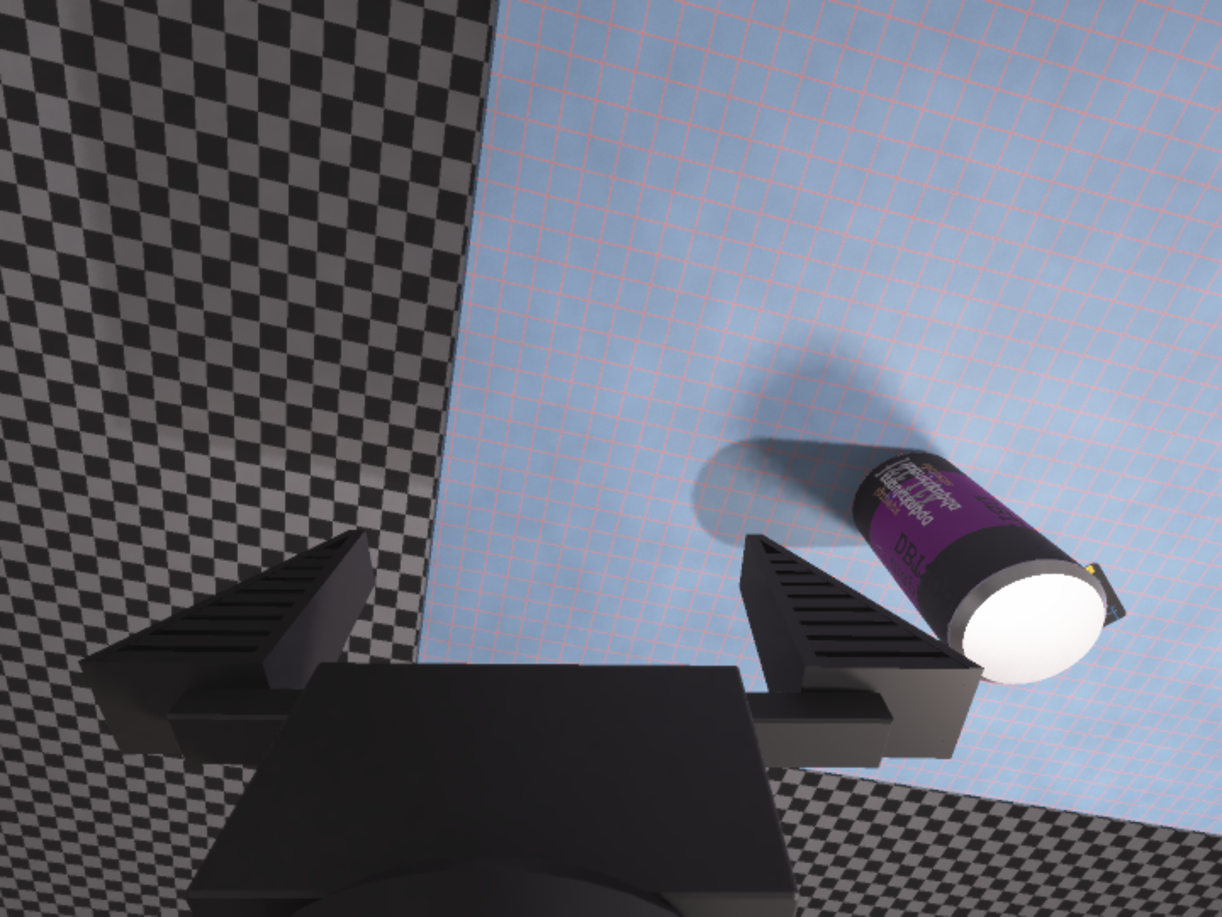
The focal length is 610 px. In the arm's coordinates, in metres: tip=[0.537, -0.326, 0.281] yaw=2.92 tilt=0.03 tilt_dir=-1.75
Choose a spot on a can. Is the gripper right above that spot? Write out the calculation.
Can: pixel (978, 569)
Going straight down, the gripper lands at: (586, 344)
Error right in the picture: about 0.171 m
Error up in the picture: about -0.068 m
Picture right, in the arm's axes = (cos(yaw), sin(yaw)) = (cos(2.92), sin(2.92)) = (-0.976, 0.220)
Picture up, in the arm's axes = (-sin(yaw), cos(yaw)) = (-0.220, -0.976)
Move = error right * picture right + error up * picture up = 0.171 * (-0.976, 0.220) + (-0.068) * (-0.220, -0.976) = (-0.152, 0.104) m
Target = tip + move = (0.537, -0.326) + (-0.152, 0.104) = (0.385, -0.222) m
Length of the move = sqrt((-0.152)^2 + 0.104^2) = 0.184 m
Lined up (within 0.02 m)? 0.184 >= 0.02, so no
